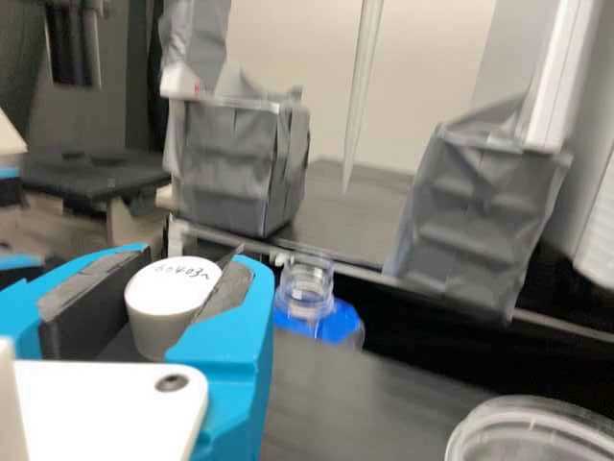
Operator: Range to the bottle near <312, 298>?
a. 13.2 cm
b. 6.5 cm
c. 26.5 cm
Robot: c. 26.5 cm
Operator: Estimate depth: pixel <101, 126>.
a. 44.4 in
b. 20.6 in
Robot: a. 44.4 in
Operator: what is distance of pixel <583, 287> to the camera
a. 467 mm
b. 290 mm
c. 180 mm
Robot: b. 290 mm
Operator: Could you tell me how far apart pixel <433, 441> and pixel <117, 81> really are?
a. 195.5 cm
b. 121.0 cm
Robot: b. 121.0 cm
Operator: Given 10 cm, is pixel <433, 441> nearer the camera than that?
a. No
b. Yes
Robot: a. No
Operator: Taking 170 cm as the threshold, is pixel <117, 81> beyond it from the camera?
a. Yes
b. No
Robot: b. No
